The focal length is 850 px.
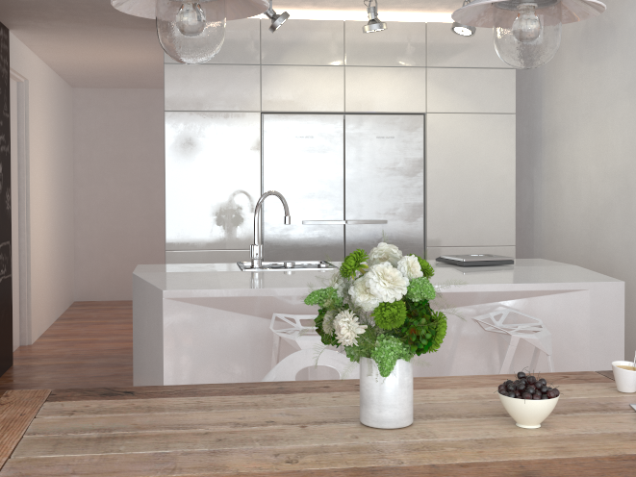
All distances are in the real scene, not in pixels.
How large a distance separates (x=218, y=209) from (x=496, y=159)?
1939mm

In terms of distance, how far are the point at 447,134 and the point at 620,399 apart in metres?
3.67

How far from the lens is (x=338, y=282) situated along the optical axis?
6.75 ft

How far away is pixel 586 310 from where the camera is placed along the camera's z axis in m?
4.01

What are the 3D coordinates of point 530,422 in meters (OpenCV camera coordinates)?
(0.50, 0.44, 2.06)

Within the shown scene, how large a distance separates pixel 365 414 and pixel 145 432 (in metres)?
0.52

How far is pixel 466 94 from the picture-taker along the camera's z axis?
19.1 feet

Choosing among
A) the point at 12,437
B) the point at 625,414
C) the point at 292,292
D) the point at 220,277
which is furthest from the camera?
the point at 220,277

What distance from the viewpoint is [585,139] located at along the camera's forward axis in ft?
17.9

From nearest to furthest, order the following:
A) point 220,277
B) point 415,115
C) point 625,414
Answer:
1. point 625,414
2. point 220,277
3. point 415,115

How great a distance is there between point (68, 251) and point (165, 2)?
799 centimetres

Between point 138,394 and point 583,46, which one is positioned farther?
point 583,46

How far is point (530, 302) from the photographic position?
13.1 feet

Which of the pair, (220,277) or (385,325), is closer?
(385,325)

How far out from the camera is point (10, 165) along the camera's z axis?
6.28 meters

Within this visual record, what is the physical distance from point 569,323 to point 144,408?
2389mm

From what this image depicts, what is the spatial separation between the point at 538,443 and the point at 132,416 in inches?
38.9

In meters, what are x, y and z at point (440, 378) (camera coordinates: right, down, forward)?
(0.37, 0.42, 2.61)

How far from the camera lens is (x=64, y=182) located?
363 inches

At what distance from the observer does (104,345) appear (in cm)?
716

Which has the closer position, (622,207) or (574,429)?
(574,429)

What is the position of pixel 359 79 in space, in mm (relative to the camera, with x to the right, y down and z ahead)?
(278, -1072, 5718)

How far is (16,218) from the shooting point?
7.02 meters
